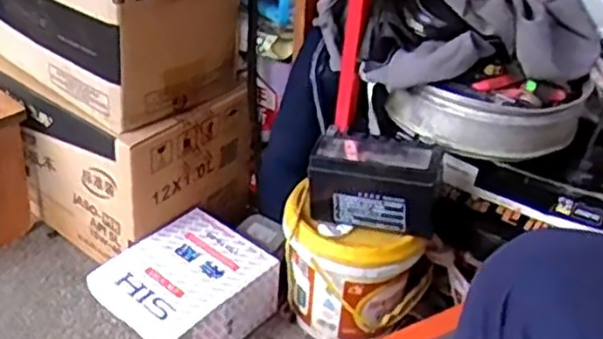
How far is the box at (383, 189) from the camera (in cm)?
85.3
